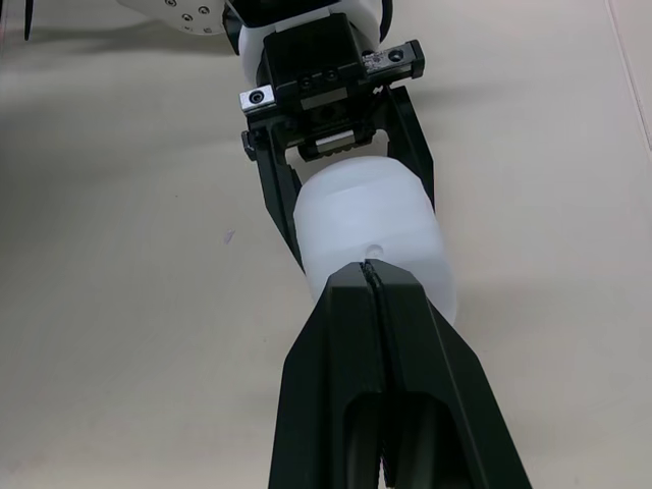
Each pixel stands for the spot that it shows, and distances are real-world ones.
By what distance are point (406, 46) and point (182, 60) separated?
0.558 ft

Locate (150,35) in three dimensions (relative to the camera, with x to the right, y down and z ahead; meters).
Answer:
(-0.122, -0.144, 0.269)

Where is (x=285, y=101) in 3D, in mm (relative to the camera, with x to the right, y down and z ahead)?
(-17, -57, 156)

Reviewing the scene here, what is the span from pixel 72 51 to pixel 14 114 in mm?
57

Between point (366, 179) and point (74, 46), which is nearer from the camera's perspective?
point (366, 179)

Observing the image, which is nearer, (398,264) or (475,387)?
(475,387)

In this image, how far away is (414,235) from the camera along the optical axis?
4.39 inches

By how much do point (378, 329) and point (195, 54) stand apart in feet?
0.860

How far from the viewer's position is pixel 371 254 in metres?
0.109

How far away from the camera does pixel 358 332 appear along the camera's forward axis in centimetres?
6.5

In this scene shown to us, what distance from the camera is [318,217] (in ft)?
0.389

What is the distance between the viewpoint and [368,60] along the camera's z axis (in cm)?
16.1

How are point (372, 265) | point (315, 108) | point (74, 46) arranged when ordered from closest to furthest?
point (372, 265) < point (315, 108) < point (74, 46)

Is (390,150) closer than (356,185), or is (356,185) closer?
(356,185)

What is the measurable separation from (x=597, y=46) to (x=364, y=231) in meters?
0.246

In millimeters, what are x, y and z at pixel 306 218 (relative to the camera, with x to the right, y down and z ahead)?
(-7, -8, 122)

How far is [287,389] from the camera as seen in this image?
6.2 cm

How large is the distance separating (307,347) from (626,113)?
0.898 ft

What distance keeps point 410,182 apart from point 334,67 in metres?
0.063

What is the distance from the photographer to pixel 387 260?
4.26 inches

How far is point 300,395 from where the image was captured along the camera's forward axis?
0.061m

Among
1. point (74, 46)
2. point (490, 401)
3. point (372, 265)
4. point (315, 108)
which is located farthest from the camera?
point (74, 46)

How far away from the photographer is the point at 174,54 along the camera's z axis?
265mm
